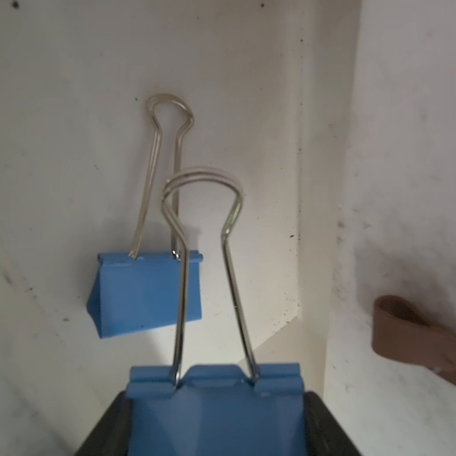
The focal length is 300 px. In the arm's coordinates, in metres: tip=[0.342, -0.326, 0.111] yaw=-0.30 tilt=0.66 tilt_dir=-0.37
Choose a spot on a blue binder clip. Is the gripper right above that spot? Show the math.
Blue binder clip: pixel (215, 431)
Going straight down, the gripper lands at: (223, 407)
Offset right in the image ≈ -0.008 m
Offset up in the image ≈ 0.007 m (measured parallel to the ground, though from here the point appears below the landing spot)
Image right, in the arm's axes = (cos(yaw), sin(yaw)) = (cos(-0.30), sin(-0.30)) = (0.955, -0.296)
Image up, in the arm's axes = (-sin(yaw), cos(yaw)) = (0.296, 0.955)
Move = offset right × image right + offset up × image up = -0.008 × (0.955, -0.296) + 0.007 × (0.296, 0.955) = (-0.006, 0.009) m
New position = tip + move = (0.342, -0.326) + (-0.006, 0.009) = (0.336, -0.317) m
Length of the move = √((-0.006)² + 0.009²) = 0.011 m
Lined up (within 0.02 m)? 0.011 < 0.02, so yes
